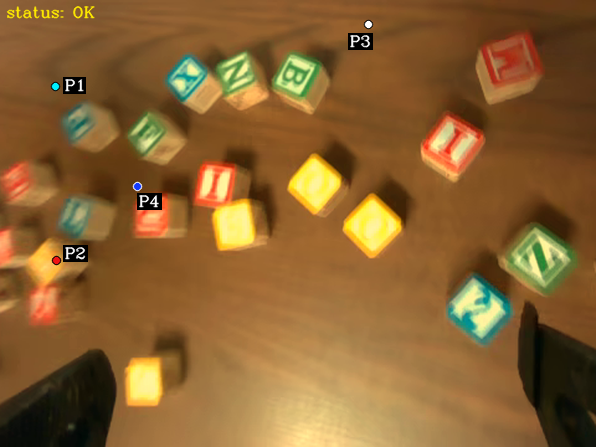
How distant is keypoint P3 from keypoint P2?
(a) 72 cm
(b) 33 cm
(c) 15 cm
b
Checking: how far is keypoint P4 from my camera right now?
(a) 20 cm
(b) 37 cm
b
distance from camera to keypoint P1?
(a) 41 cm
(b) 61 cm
a
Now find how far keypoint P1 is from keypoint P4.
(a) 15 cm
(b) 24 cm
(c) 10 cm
a
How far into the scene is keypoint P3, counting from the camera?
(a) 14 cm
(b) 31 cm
b
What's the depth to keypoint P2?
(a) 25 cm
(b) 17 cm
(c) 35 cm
c
